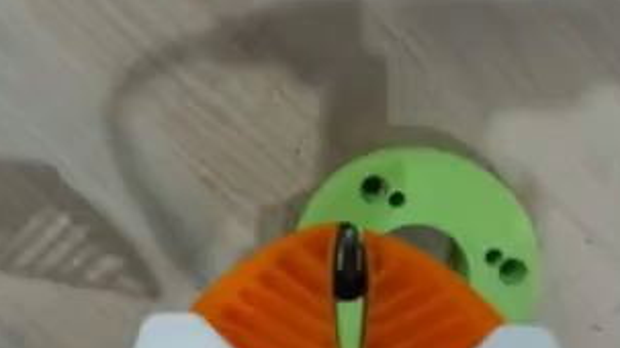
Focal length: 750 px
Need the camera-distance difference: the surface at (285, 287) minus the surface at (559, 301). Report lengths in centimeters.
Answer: Looks like -11.5 cm.
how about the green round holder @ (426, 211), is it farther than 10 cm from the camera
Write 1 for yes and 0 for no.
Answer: 1
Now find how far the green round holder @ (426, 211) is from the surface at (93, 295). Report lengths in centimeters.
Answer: That's roughly 13.0 cm.
